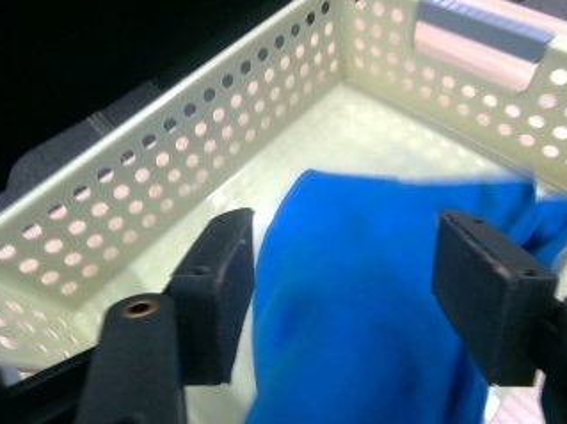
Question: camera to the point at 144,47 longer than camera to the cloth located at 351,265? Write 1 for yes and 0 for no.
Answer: 1

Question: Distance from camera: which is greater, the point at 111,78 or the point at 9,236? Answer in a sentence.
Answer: As for the point at 111,78 and the point at 9,236, the farther away is the point at 111,78.

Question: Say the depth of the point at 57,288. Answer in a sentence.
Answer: The distance from the camera to the point at 57,288 is 0.233 m.

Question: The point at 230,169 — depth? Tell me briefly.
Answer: The depth of the point at 230,169 is 0.281 m.

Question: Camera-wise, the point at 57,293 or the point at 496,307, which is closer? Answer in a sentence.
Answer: Between the point at 57,293 and the point at 496,307, the one that comes first in depth is the point at 496,307.

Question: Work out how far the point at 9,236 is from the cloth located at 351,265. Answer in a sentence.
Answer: The actual distance between the point at 9,236 and the cloth located at 351,265 is close to 0.179 m.

